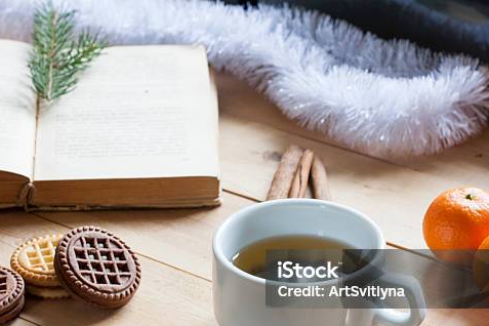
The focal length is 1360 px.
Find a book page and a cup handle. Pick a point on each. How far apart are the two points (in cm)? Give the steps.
Book page: at (132, 118), depth: about 89.3 cm
Cup handle: at (411, 298), depth: about 67.8 cm
Offset in the image plane: about 18.3 cm
Depth offset = 89.3 - 67.8 = 21.5 cm
Total distance = sqrt(offset in the image plane^2 + depth offset^2) = sqrt(18.3^2 + 21.5^2) = 28.2 cm
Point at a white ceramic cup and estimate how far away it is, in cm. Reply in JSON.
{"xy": [291, 322], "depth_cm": 67.6}
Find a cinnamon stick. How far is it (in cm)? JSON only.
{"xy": [285, 173], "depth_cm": 87.1}
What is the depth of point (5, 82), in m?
0.92
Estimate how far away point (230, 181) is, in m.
0.88
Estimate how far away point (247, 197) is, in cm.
86.1
